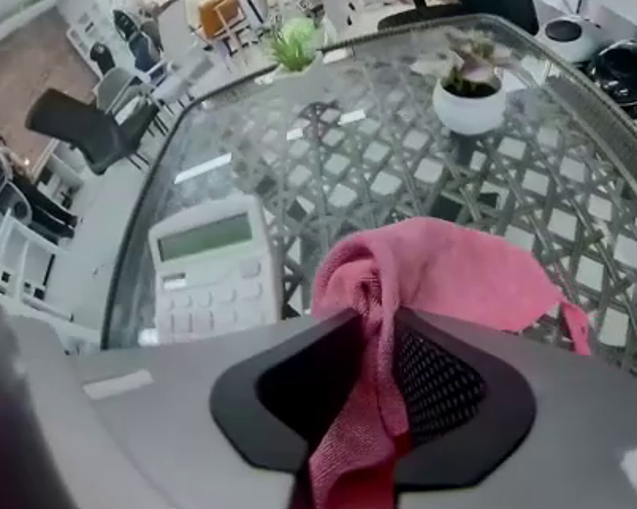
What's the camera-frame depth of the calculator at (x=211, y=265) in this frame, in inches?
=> 7.3 in.
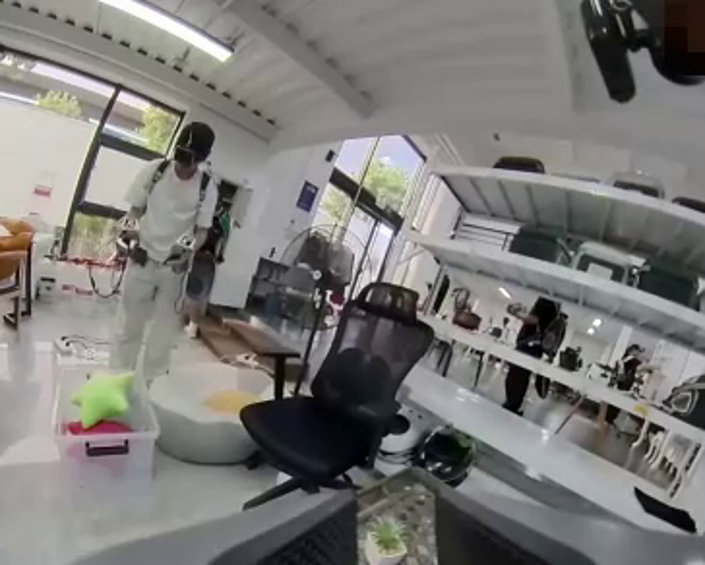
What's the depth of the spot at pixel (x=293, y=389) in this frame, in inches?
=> 93.0 in.
